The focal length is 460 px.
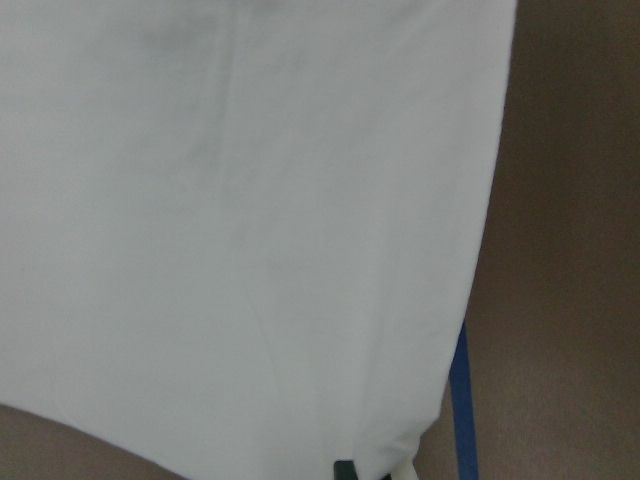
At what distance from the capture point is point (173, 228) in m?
0.248

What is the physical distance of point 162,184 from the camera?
0.804 feet

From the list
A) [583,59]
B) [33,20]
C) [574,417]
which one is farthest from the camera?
[33,20]

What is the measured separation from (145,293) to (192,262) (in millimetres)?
34

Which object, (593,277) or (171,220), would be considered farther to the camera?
(171,220)

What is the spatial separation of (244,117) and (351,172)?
0.060 meters

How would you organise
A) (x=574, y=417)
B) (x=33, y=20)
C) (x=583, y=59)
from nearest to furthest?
(x=583, y=59), (x=574, y=417), (x=33, y=20)

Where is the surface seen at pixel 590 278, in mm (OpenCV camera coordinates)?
(123, 18, 211)

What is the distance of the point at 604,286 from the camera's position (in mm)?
211

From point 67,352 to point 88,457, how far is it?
0.065 meters

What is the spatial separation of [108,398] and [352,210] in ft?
0.586

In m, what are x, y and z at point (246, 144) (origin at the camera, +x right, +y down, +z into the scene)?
(-0.038, -0.047, 0.232)

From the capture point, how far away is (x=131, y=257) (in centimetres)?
25.5

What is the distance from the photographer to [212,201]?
0.788ft

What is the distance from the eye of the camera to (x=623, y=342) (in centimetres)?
21.2

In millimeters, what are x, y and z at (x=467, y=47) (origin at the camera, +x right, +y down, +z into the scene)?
(67, -87, 211)

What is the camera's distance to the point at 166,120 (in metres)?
0.239

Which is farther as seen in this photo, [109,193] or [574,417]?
[109,193]

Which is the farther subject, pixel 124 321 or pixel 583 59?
pixel 124 321

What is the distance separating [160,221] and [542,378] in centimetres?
20.9

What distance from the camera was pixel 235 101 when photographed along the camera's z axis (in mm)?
230

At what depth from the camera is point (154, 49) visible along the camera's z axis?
233 millimetres

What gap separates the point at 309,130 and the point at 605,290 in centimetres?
15.7
